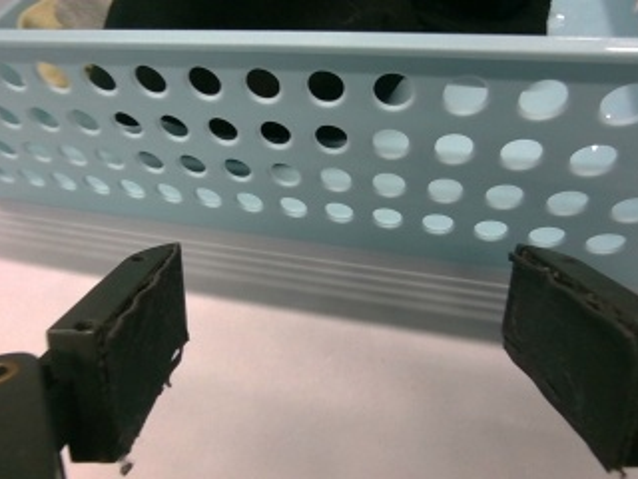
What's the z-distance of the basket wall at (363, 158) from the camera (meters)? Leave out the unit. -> 0.113
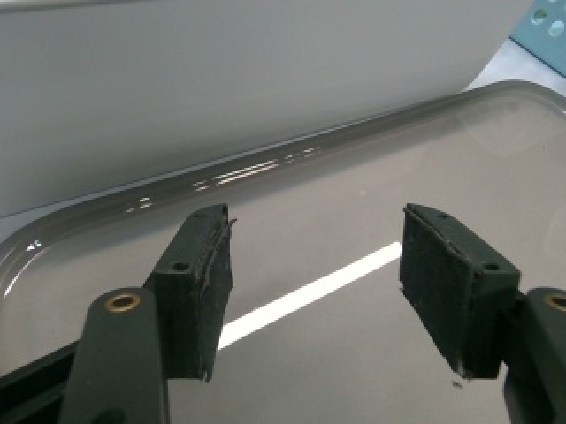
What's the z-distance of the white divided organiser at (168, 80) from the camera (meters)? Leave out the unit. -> 0.117
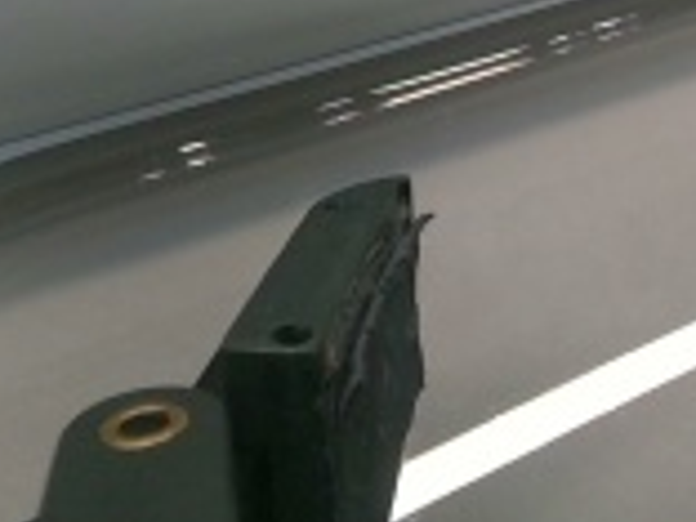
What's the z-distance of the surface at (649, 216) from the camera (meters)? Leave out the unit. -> 0.144
